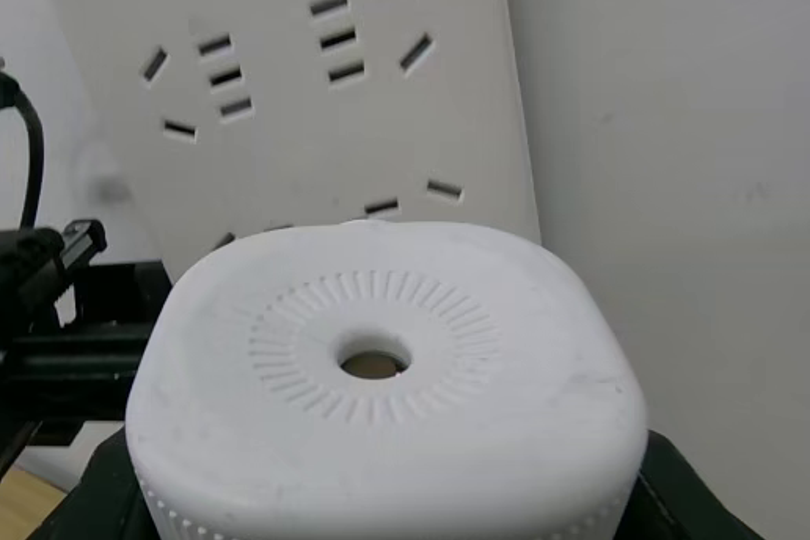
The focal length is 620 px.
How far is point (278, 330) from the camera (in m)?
0.076
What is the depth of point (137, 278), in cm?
18.1
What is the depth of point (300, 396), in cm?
6.7
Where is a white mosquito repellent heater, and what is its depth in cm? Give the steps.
Position in the image: (385, 419)
Endpoints: (135, 468), (636, 468)
Apparent size = 636 - 135 = 501 px
Physical size: about 5.1 cm
Depth = focal length * physical size / apparent size = 620 * 5.1 / 501 = 6.3 cm
